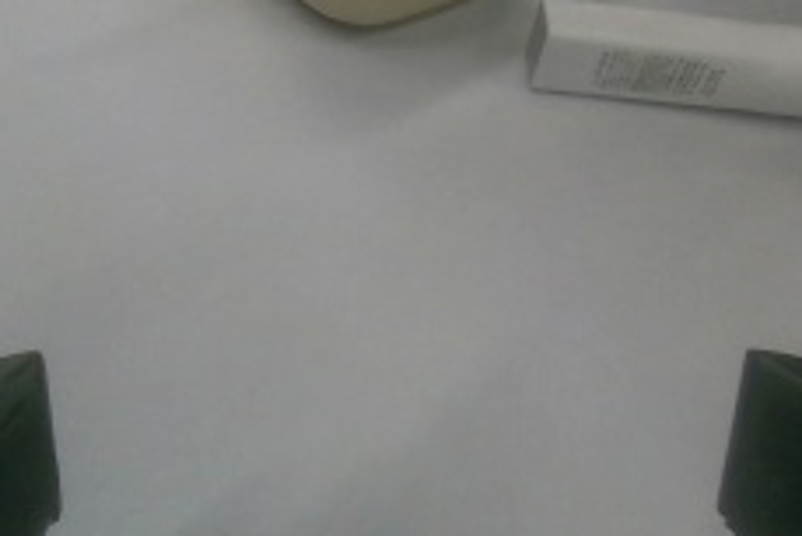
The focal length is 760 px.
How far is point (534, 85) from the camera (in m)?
0.22
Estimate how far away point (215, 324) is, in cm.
16.2
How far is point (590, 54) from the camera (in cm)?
21.0
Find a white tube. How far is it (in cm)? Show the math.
Pixel: (607, 50)
Endpoints: (691, 102), (701, 19)
Apparent span = sqrt((701 - 691)^2 + (102 - 19)^2) = 84 px
True span: about 2.3 cm
Depth = focal length * true span / apparent span = 760 * 2.3 / 84 = 20.8 cm
